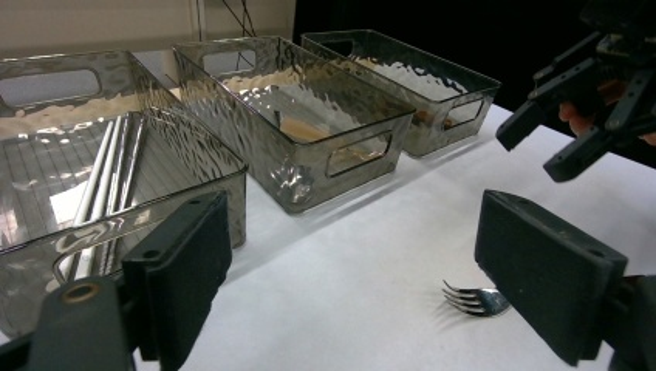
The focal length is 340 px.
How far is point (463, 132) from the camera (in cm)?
45.7
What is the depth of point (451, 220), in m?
0.33
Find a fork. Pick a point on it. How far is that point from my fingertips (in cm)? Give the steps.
Where the fingertips would meet: pixel (356, 207), depth ≈ 11.4 cm
Fork: pixel (478, 302), depth ≈ 25.8 cm
Forward = object depth - fingertip depth = 25.8 - 11.4 = 14.4 cm
Right of the fingertips ≈ 10.7 cm
Down from the fingertips ≈ 8.2 cm
Total distance = sqrt(forward^2 + right^2 + down^2) = sqrt(14.4^2 + 10.7^2 + 8.2^2) = 19.7 cm
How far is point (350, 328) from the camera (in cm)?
23.0
